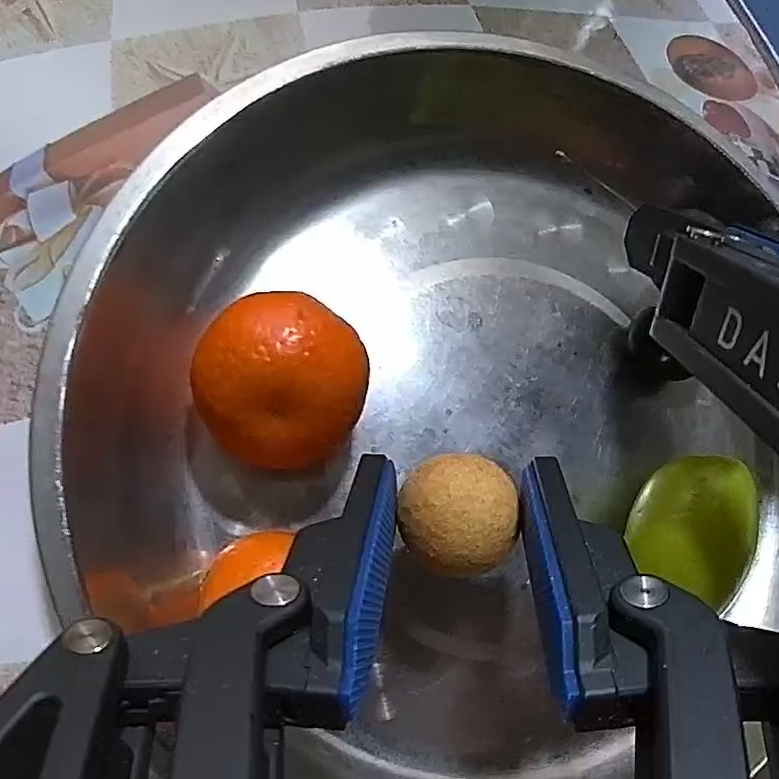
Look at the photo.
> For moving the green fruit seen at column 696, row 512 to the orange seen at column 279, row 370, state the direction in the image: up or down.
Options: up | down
up
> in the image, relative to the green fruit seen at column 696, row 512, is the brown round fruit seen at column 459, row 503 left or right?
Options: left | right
left
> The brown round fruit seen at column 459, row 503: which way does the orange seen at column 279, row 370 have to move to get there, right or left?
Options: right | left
right
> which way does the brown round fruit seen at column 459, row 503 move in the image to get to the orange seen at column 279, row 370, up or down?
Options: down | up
up
